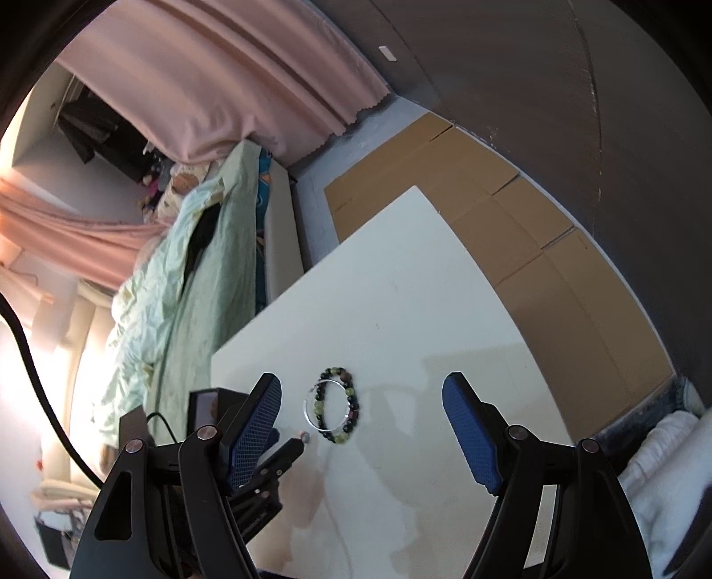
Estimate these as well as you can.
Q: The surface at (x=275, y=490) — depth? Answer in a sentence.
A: In camera coordinates, the surface at (x=275, y=490) has a depth of 17.0 cm.
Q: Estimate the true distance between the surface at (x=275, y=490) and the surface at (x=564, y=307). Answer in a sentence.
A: From the surface at (x=275, y=490) to the surface at (x=564, y=307) it is 63.2 cm.
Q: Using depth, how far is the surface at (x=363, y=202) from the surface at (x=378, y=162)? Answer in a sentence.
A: The actual distance between the surface at (x=363, y=202) and the surface at (x=378, y=162) is close to 24.4 cm.
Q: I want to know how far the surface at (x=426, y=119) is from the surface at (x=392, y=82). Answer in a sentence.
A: The Euclidean distance from the surface at (x=426, y=119) to the surface at (x=392, y=82) measures 39.7 cm.
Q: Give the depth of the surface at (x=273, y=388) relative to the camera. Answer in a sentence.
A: The estimated depth of the surface at (x=273, y=388) from the camera is 10.1 cm.
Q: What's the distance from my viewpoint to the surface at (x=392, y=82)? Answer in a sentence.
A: The scene depth at the surface at (x=392, y=82) is 113.3 cm.
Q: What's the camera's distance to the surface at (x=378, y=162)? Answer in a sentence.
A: Looking through the camera, the surface at (x=378, y=162) is about 112.2 cm away.
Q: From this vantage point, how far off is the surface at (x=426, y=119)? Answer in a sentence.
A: From the lens, the surface at (x=426, y=119) is about 104.1 cm away.
